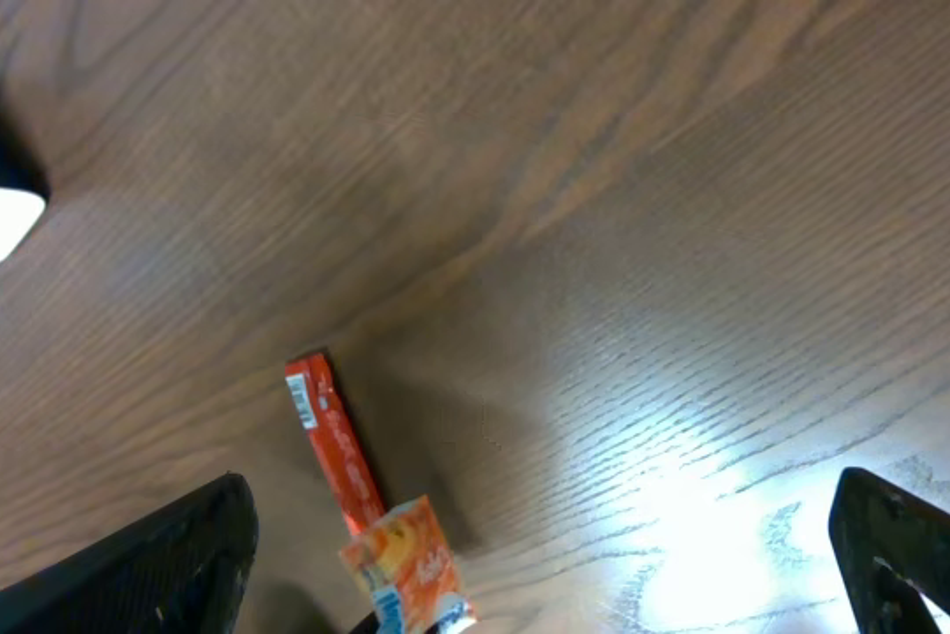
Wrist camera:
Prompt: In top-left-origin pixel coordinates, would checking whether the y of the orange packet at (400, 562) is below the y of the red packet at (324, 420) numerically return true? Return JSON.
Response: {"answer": "no"}

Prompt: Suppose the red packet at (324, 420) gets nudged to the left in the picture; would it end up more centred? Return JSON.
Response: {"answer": "no"}

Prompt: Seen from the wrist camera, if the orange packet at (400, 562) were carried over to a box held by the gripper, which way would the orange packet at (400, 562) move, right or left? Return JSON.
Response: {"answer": "right"}

